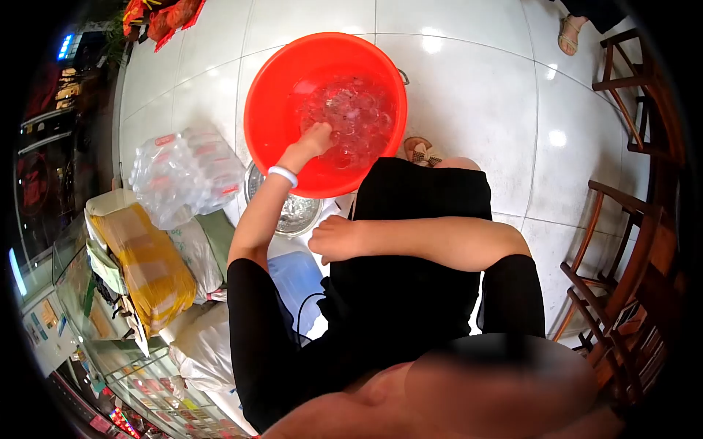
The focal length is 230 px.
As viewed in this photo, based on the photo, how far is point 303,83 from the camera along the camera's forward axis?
526mm

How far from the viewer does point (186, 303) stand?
2.180 feet

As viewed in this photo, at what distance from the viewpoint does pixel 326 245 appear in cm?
32.4

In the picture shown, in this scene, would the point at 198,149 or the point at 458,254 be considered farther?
the point at 198,149

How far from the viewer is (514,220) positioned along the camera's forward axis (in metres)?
0.646

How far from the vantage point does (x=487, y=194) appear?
30.6cm

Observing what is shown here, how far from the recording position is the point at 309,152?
39.7 cm

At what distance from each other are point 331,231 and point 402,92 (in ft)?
0.909

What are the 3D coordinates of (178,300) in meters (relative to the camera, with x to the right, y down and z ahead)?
(-0.609, 0.287, 0.590)

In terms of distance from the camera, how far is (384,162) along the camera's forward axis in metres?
0.339

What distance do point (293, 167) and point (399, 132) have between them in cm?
19.8

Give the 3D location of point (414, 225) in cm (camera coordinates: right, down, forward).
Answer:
(8.1, 0.7, 27.6)

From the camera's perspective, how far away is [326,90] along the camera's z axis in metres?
0.549

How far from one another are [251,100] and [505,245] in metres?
0.558

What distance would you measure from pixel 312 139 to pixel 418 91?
49.6 cm

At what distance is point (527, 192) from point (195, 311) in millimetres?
1439

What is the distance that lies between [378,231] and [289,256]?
0.667 metres

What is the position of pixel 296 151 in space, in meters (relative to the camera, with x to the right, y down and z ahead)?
(-0.096, -0.123, 0.383)

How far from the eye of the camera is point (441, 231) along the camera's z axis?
26.4 cm
